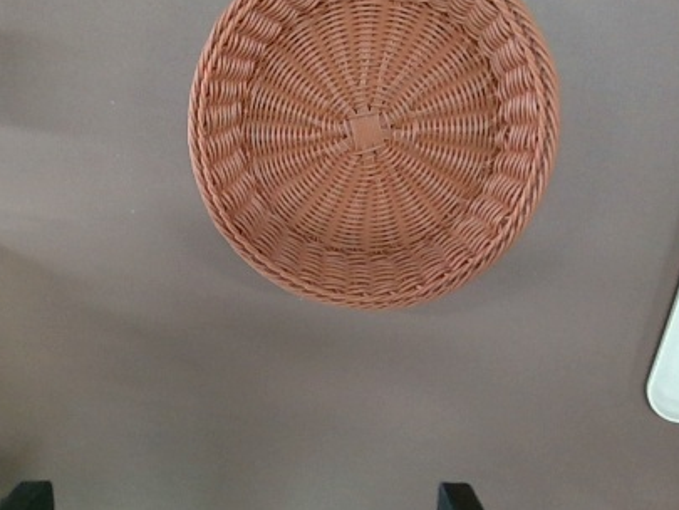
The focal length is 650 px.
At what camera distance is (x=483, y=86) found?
0.55 m

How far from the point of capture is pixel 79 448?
67.6 centimetres

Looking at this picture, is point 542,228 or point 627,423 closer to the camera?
point 542,228

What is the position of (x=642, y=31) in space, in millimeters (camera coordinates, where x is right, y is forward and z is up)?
(244, 547, 180)

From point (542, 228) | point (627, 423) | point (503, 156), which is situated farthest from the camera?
point (627, 423)

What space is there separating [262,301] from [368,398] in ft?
0.47

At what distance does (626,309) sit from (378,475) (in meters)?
0.29

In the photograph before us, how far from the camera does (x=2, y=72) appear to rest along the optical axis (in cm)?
58.3

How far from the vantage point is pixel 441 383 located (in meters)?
0.63

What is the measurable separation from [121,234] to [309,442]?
280mm

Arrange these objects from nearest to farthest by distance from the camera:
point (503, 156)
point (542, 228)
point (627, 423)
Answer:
point (503, 156)
point (542, 228)
point (627, 423)

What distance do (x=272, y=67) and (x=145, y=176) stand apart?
15.7cm

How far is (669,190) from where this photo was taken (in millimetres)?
577

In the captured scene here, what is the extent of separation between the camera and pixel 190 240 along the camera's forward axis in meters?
0.61

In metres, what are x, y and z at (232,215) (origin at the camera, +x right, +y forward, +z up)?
(-0.092, 0.553, 0.033)

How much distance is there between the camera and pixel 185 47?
569 millimetres

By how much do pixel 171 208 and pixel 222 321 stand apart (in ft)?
0.39

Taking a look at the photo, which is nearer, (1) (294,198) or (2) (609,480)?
(1) (294,198)

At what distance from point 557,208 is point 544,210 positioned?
0.01 m

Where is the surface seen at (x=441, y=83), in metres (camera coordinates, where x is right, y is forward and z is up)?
(0.084, 0.551, 0.142)

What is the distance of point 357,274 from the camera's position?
0.57m

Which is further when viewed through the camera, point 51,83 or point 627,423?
point 627,423

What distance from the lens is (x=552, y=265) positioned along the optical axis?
0.60 m
